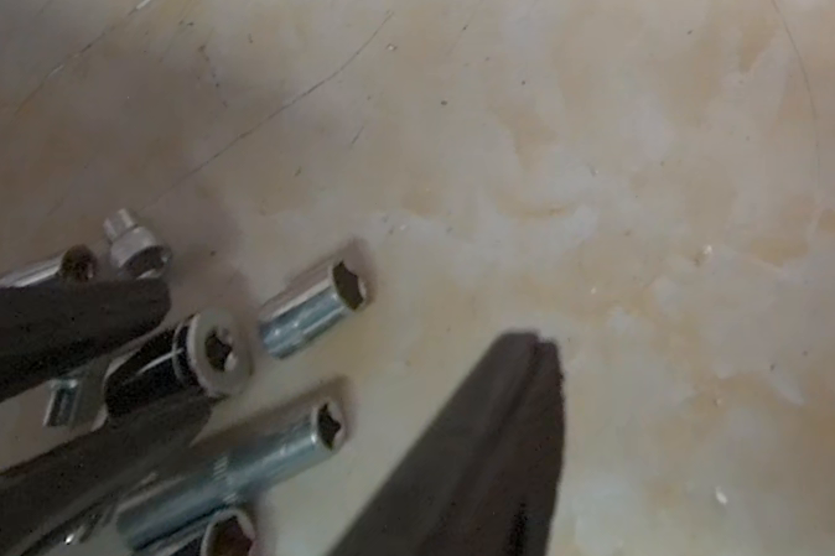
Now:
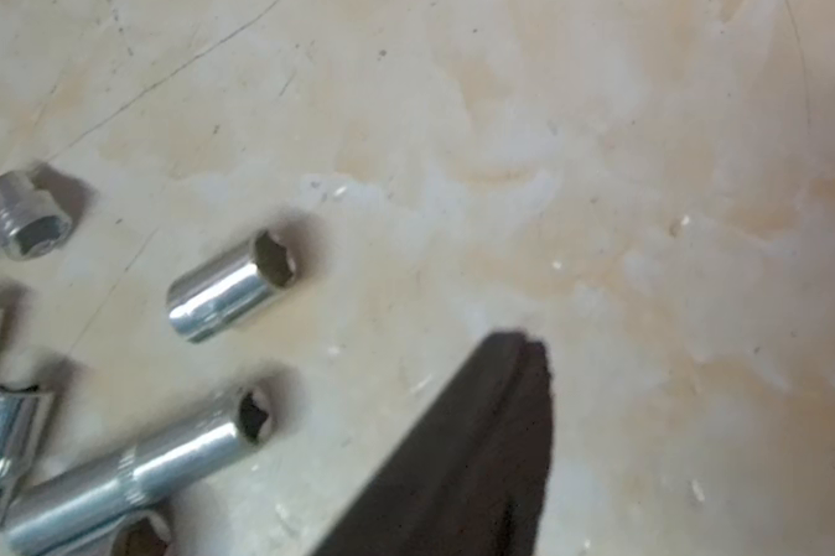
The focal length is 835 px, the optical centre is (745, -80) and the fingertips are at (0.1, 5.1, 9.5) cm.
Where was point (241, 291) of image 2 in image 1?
[319, 313]
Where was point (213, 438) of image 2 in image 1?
[297, 446]
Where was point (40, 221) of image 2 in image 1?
[146, 251]
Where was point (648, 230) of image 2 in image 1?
[675, 259]
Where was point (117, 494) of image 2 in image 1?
[211, 493]
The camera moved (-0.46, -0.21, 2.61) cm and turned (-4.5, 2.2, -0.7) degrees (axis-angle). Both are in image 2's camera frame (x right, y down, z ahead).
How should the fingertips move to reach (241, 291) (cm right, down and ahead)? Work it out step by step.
In image 1: (319, 313)
Lens distortion: small, but non-square pixels can throw off triangulation
Depth ≈ 16.8 cm
Right of the camera ≈ -10.2 cm
Down from the camera ≈ 7.0 cm
Offset = (right, down, depth) − fingertips = (-10.2, 7.0, 16.8) − (0.1, 5.1, 9.5) = (-10.3, 1.9, 7.3) cm
Between the fingers? no
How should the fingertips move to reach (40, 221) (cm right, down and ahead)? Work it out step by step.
In image 1: (146, 251)
Lens distortion: small
Corrected for the turn = (146, 251) rotated by (4.5, -2.2, 0.7) degrees = (110, 178)
Disparity in x = 110 − 40 = 70 px
Pixels from centre = 110 − 745 = -635 px
Depth = (focal length × move right − pixels from centre × move ahead) / disparity = (835 × (-0.46) − (-635) × 2.61) / 70 = (-384.1 − (-1657.35)) / 70 = 1273.25 / 70 = 18.2 cm
Right of the camera ≈ -15.5 cm
Down from the camera ≈ 6.2 cm
Offset = (right, down, depth) − fingertips = (-15.5, 6.2, 18.2) − (0.1, 5.1, 9.5) = (-15.6, 1.1, 8.7) cm
Between the fingers? no
